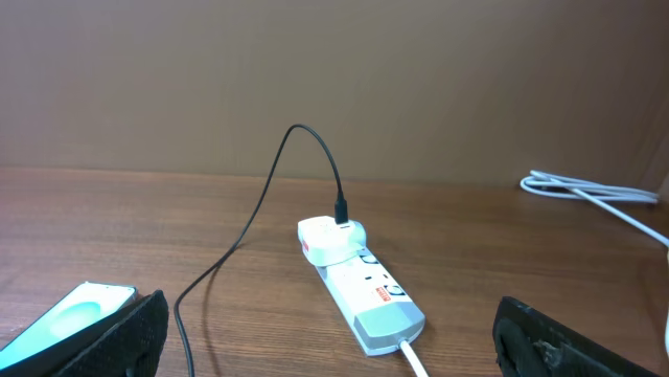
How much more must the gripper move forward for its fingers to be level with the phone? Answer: 18.8cm
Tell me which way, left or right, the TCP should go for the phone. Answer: Left
